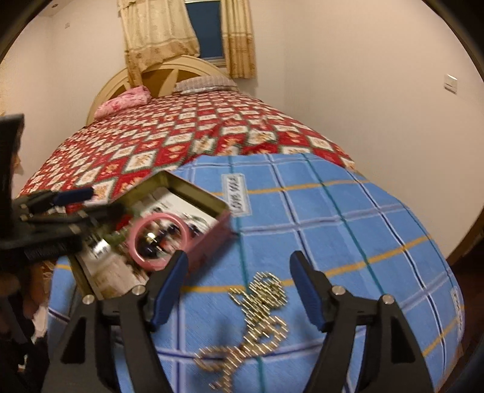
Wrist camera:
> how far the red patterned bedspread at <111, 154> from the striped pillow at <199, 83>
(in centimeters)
~145.2 centimetres.
